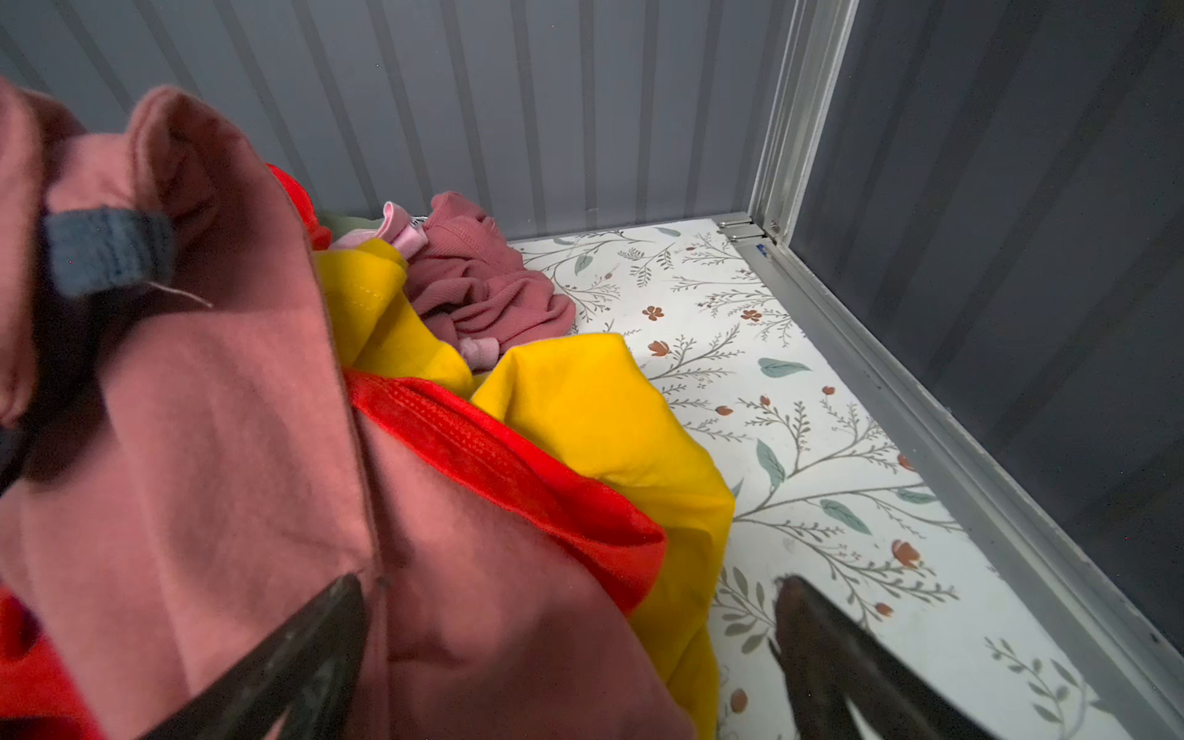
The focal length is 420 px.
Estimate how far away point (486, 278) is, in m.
0.292
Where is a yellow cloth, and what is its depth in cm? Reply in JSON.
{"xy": [569, 391], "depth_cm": 15.0}
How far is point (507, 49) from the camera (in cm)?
35.8
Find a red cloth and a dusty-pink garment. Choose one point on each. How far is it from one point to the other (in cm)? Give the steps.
Red cloth: at (450, 433), depth ≈ 12.7 cm
Dusty-pink garment: at (199, 497), depth ≈ 9.1 cm
Offset in the image plane ≈ 4.6 cm
Depth offset = 12.7 − 9.1 = 3.6 cm
Distance = √(offset in the image plane² + depth offset²) = √(4.6² + 3.6²) = 5.8 cm
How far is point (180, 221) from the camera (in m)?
0.117
